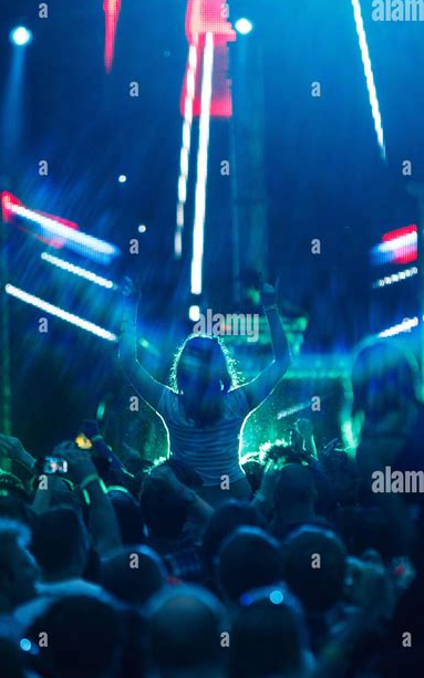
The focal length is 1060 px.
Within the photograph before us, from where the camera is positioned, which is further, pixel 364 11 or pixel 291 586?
pixel 364 11

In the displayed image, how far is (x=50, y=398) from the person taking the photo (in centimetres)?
883

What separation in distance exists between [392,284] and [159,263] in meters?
1.92

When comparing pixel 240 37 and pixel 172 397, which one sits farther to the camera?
pixel 240 37

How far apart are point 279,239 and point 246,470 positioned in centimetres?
387

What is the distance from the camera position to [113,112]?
8.79 meters

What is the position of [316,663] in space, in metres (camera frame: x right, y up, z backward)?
(0.25, -0.79, -2.57)

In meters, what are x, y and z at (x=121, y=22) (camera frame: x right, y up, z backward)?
(-0.74, 2.57, -8.66)

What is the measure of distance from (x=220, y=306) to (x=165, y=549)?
4.33m

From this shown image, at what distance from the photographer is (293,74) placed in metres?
8.62

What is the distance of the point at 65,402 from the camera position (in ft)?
28.9

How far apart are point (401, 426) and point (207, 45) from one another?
5.26 metres

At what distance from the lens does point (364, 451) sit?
356cm

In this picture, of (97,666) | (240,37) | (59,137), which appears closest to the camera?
(97,666)

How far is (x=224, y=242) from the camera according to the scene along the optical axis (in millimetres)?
8519

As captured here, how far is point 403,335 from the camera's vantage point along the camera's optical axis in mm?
8264

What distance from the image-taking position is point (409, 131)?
8544 mm

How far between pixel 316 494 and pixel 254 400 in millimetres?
736

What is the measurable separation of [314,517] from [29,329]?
569 centimetres

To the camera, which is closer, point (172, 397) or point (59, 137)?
point (172, 397)

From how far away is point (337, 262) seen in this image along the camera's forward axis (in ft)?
28.9

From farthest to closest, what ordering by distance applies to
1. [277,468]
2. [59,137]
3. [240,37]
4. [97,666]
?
[59,137] > [240,37] > [277,468] > [97,666]

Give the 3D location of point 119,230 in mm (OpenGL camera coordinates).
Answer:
(-787, 918, -9001)
